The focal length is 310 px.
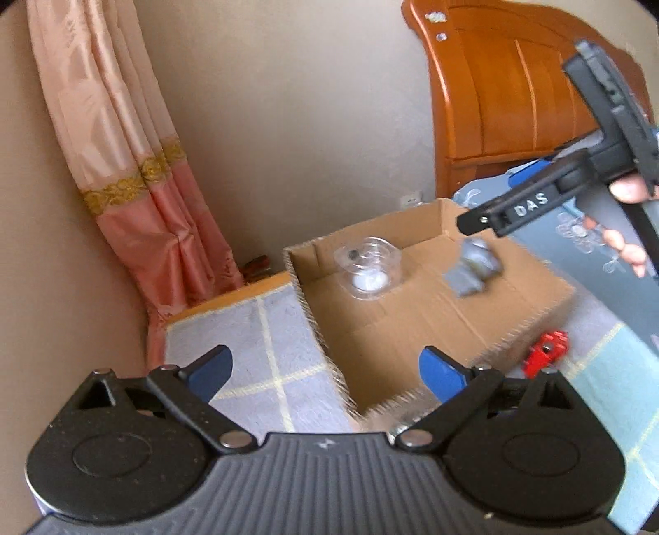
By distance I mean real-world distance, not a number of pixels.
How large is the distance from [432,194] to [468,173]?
0.251 metres

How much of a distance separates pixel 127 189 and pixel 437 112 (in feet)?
2.602

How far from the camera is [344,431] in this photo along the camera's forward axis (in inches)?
10.30

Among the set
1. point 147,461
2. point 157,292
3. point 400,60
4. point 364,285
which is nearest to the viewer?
point 147,461

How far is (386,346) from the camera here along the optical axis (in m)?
0.310

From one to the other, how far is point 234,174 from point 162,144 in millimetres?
310

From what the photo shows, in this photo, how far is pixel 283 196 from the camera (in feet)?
2.989

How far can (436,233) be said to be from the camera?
45.2cm

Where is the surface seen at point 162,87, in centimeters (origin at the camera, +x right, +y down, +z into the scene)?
(-44.4, -51.3, 62.2)

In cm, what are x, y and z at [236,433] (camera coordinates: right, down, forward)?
(-2.1, 3.6, 6.3)

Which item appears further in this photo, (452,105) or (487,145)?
(487,145)

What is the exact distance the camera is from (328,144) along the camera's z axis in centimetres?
85.0

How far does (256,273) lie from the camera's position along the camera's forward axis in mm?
960

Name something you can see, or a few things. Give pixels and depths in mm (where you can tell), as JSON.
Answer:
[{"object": "wooden headboard", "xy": [506, 95], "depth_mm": 684}, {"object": "red toy car", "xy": [545, 353], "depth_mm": 226}, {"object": "open cardboard box", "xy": [531, 307], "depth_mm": 300}, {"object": "pink curtain", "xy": [136, 177], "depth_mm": 455}, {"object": "clear plastic container", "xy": [367, 275]}]

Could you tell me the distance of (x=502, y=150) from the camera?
30.16 inches

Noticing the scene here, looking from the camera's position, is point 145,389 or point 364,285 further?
point 364,285

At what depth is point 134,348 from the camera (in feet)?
1.836

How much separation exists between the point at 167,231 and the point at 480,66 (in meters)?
0.923
